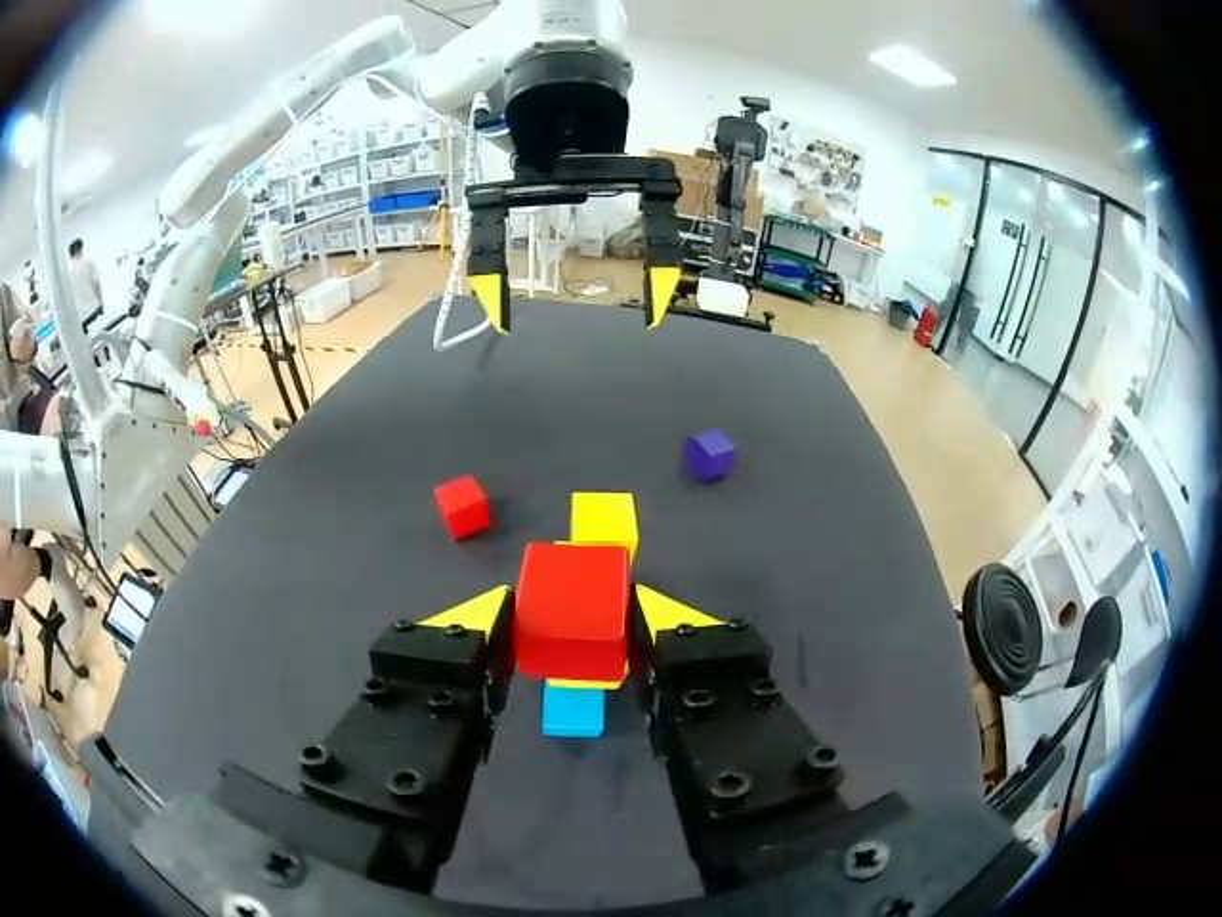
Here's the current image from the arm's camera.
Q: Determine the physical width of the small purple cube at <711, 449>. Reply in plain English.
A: Edge to edge, the small purple cube at <711, 449> spans 4.2 cm.
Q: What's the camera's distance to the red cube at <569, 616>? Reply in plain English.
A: Measured from the camera, the red cube at <569, 616> is 9.2 cm away.
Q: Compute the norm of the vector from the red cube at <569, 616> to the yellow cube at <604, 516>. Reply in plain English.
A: The actual distance between the red cube at <569, 616> and the yellow cube at <604, 516> is close to 10.0 cm.
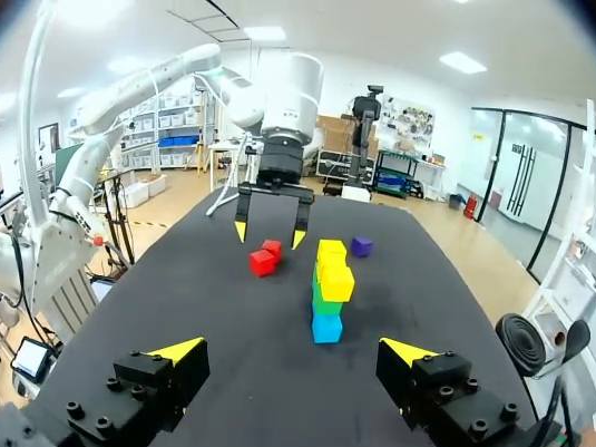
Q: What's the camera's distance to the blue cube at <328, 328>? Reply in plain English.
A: Measured from the camera, the blue cube at <328, 328> is 27.3 cm away.
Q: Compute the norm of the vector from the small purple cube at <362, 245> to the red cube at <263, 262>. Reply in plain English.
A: The actual distance between the small purple cube at <362, 245> and the red cube at <263, 262> is close to 20.4 cm.
